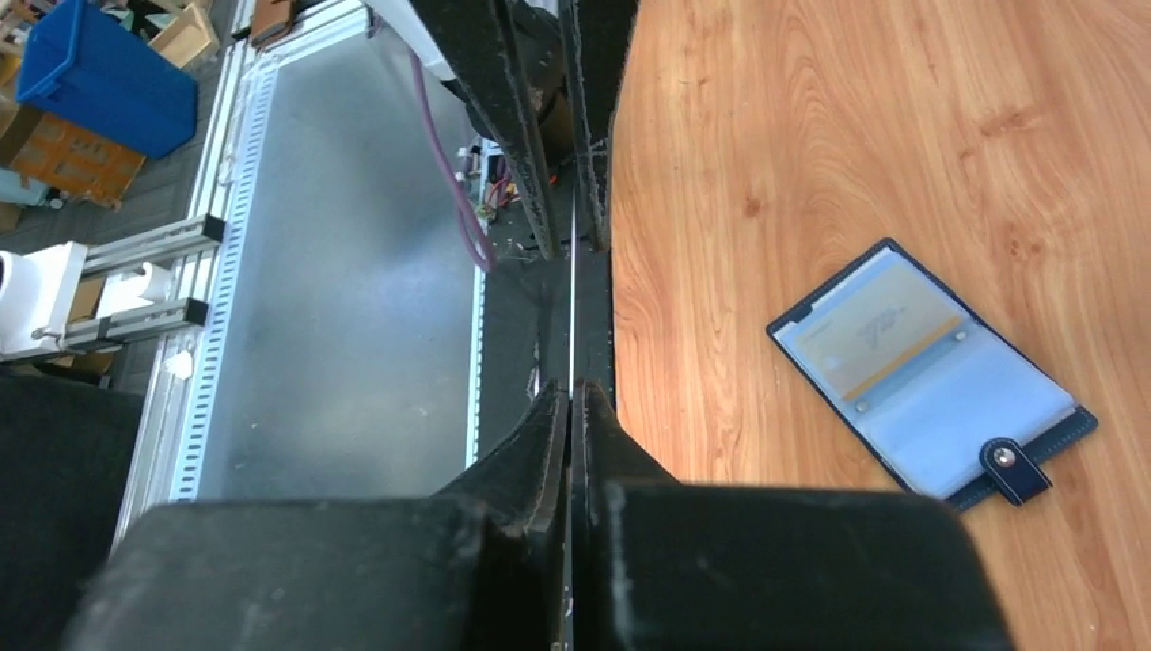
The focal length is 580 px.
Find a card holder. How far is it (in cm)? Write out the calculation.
Pixel: (957, 412)
Opposite edges: (870, 450), (983, 321)
Size in pixels = √((983 - 870)² + (450 - 321)²) = 171 px
Physical size ≈ 10.4 cm
Distance from the camera = focal length · physical size / size in pixels = 580 · 10.4 / 171 = 35.3 cm
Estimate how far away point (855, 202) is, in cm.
41.3
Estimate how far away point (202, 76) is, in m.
2.525
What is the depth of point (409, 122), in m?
0.638
